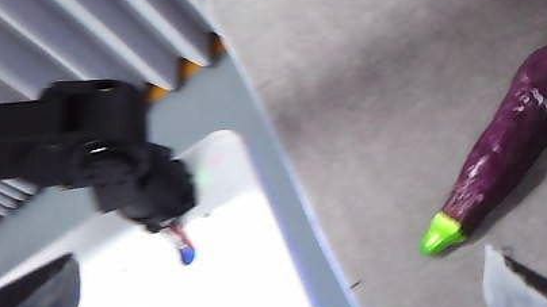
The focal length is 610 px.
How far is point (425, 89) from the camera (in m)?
0.481
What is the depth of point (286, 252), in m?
0.476
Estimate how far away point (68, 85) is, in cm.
44.2
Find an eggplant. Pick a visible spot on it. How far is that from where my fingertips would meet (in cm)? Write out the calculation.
Where the fingertips would meet: at (289, 268), depth ≈ 13.4 cm
Eggplant: at (512, 141), depth ≈ 39.6 cm
Forward = object depth - fingertip depth = 39.6 - 13.4 = 26.2 cm
Right of the fingertips ≈ 14.4 cm
Down from the fingertips ≈ -3.2 cm
Distance = √(forward² + right² + down²) = √(26.2² + 14.4² + (-3.2)²) = 30.1 cm
